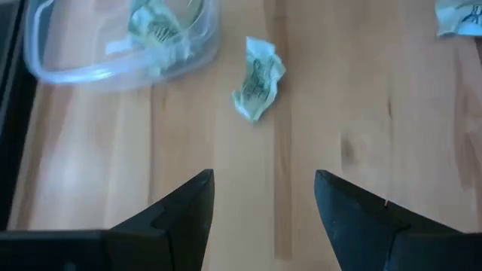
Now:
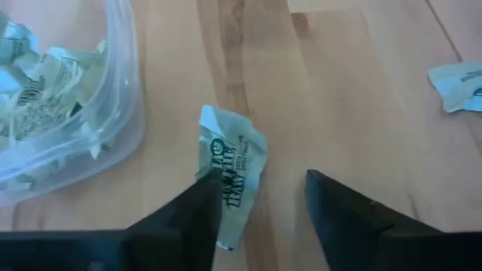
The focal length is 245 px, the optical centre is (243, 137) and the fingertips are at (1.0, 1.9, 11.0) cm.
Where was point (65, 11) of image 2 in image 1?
out of view
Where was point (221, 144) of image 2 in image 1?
[258, 63]
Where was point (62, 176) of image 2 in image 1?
[174, 69]
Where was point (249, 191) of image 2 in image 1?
[272, 92]
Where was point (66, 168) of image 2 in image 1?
[176, 63]
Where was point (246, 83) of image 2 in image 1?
[287, 16]
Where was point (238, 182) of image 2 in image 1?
[266, 87]
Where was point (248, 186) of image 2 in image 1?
[271, 90]
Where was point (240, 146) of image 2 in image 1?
[268, 65]
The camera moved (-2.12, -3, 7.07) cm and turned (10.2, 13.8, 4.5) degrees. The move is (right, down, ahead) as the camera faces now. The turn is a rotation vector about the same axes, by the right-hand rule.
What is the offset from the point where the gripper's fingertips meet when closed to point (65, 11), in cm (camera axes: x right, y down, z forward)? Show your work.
Match in image 1: out of view, so can't triangulate
Estimated depth ≈ 15.1 cm
Right of the camera ≈ -11.1 cm
Down from the camera ≈ -7.9 cm
Offset = (right, down, depth) − fingertips = (-11.1, -7.9, 15.1) − (1.0, 1.9, 11.0) = (-12.1, -9.8, 4.1) cm
Between the fingers? no
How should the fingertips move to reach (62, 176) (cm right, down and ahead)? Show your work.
Match in image 1: (174, 69)
Lens distortion: small
With the camera's turn undone = (174, 69) rotated by (-10.2, -13.8, -4.5) degrees = (104, 118)
Disparity in y = 118 − 176 = -58 px
Pixels from centre = 118 − 137 = -19 px
Depth = (focal length × move down − pixels from centre × move ahead) ÷ disparity = (245 × (-3) − (-19) × 7.07) ÷ (-58) = (-735 − (-134.33)) ÷ (-58) = -600.67 ÷ (-58) = 10.4 cm
Right of the camera = (x − centre x) × depth ÷ focal length = (62 − 243) × 10.4 ÷ 245 = -7.7 cm
Down from the camera = (y − centre y) × depth ÷ focal length = (176 − 137) × 10.4 ÷ 245 = 1.7 cm
Offset = (right, down, depth) − fingertips = (-7.7, 1.7, 10.4) − (1.0, 1.9, 11.0) = (-8.7, -0.2, -0.6) cm
Between the fingers? no
